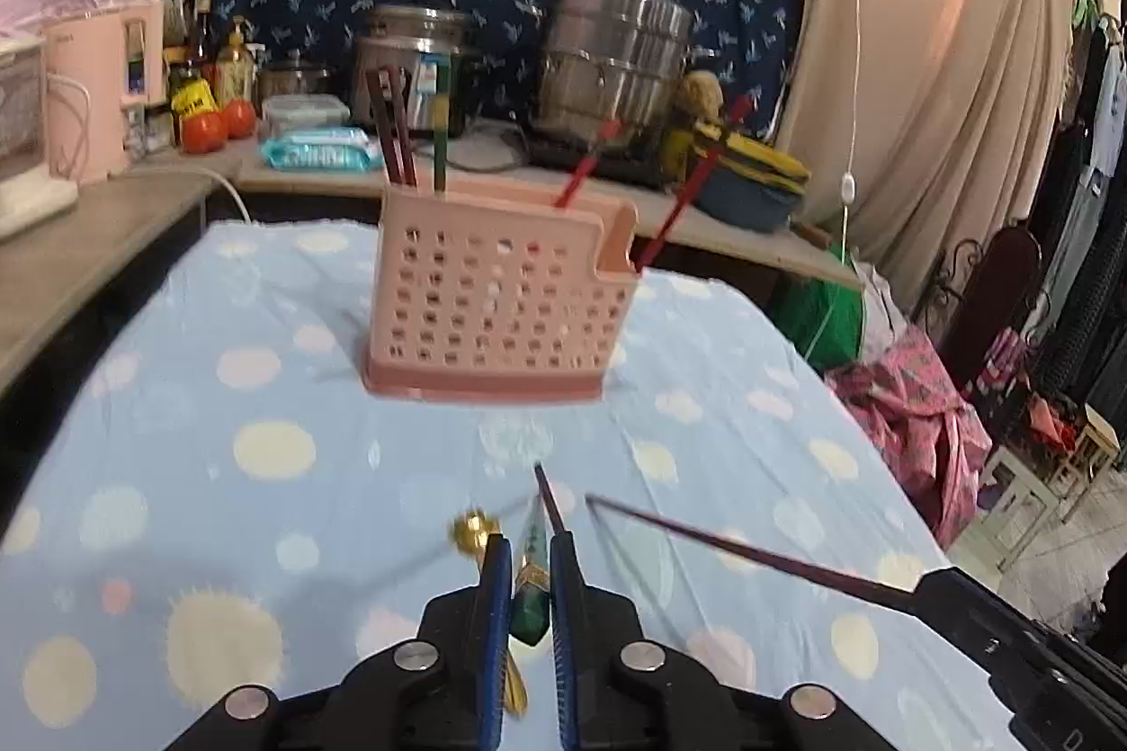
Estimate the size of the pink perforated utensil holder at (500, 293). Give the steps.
Physical span ≈ 15.9 cm
Opposite edges: (492, 399), (517, 180)
Apparent span = sqrt((517 - 492)^2 + (399 - 180)^2) = 220 px
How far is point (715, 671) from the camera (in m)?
0.261
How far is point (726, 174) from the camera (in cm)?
85.2
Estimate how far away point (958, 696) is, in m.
0.256
